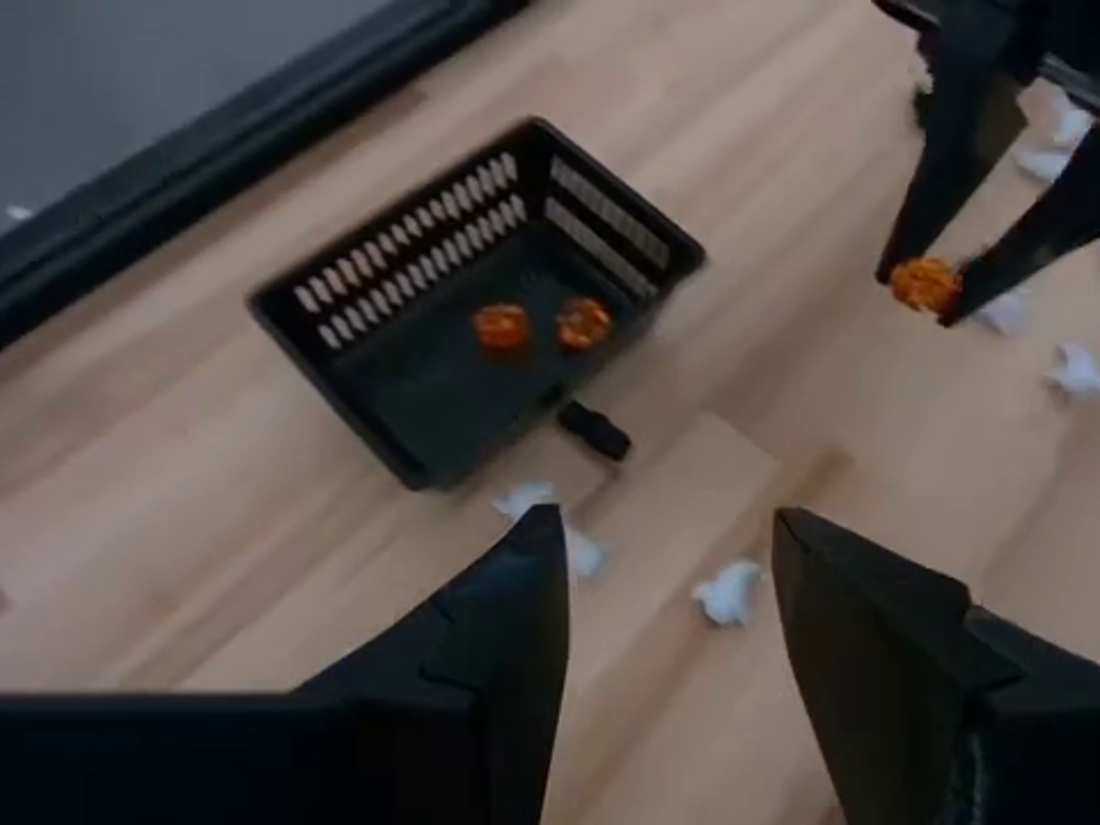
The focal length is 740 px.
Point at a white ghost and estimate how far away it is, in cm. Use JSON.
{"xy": [723, 594], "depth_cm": 29.5}
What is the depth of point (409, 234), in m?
0.328
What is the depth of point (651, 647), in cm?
29.3
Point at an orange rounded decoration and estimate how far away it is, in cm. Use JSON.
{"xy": [922, 278], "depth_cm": 24.8}
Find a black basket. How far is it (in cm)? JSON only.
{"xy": [525, 230], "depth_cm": 37.5}
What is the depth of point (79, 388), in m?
0.328
